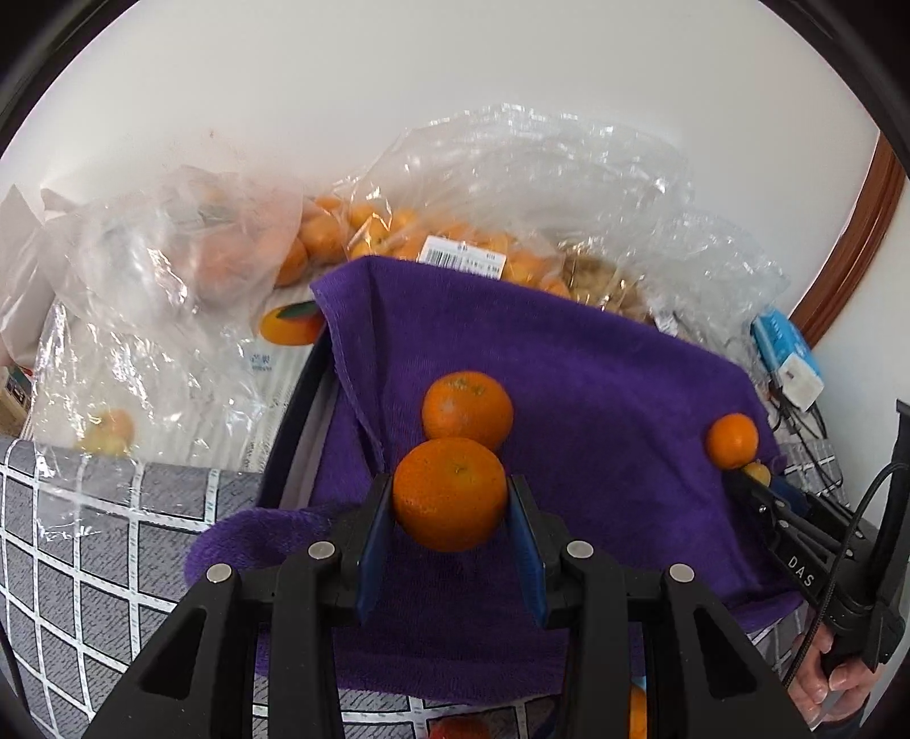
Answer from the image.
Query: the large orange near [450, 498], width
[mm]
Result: 36 mm
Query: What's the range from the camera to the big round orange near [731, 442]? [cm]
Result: 17.5 cm
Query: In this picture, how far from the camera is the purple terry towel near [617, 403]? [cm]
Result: 20.7 cm
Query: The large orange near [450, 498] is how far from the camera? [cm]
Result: 10.0 cm
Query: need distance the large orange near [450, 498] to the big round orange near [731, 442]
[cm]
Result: 20.1 cm
